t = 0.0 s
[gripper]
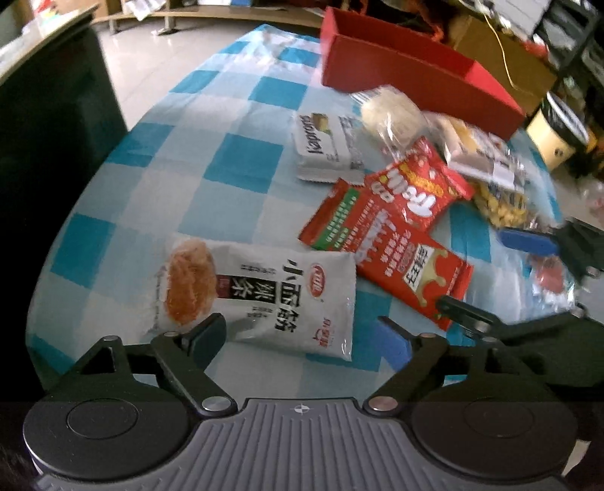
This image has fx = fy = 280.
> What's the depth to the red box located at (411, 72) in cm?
It's roughly 25.2 cm from the lens.
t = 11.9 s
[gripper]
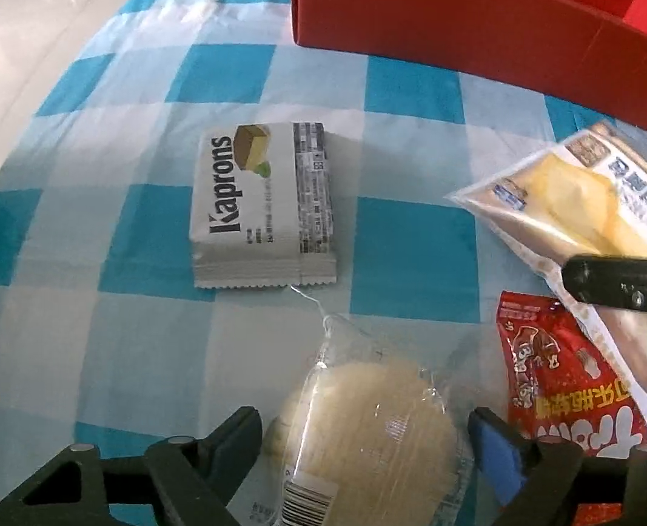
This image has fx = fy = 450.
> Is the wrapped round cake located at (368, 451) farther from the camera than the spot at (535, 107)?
No.
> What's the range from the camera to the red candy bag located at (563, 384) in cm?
Its depth is about 15.9 cm.
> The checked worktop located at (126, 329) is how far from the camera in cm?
Somewhere near 17.9 cm.
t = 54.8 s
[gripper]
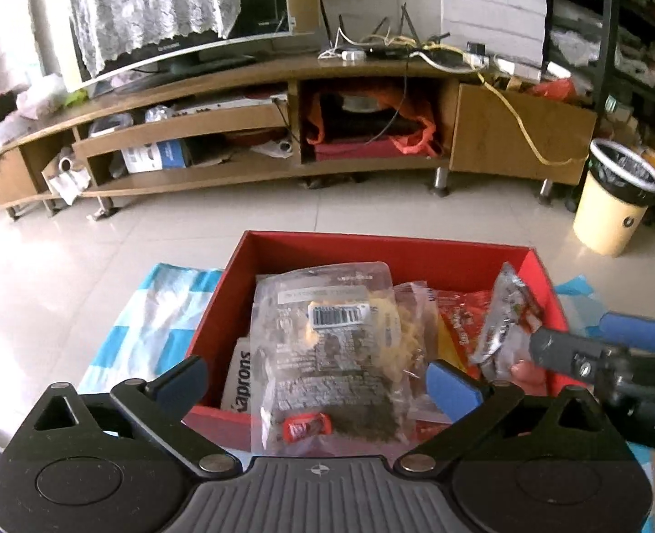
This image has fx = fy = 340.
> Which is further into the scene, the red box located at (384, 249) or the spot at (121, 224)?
The spot at (121, 224) is farther.
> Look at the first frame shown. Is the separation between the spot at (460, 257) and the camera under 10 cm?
No.
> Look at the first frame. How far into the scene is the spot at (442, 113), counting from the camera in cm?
Roughly 29.3 cm.
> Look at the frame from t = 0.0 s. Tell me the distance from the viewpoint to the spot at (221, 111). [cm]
About 25.1 cm.
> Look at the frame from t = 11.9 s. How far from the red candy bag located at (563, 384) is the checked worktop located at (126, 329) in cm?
That's roughly 18.2 cm.
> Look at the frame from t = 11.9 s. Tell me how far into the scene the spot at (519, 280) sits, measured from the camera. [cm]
About 19.0 cm from the camera.
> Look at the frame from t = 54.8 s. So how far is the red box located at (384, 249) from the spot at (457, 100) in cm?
It's about 62.9 cm.
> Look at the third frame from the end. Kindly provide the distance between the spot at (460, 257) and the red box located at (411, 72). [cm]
~20.9 cm
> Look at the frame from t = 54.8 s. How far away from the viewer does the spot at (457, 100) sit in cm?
The camera is 72.5 cm from the spot at (457, 100).
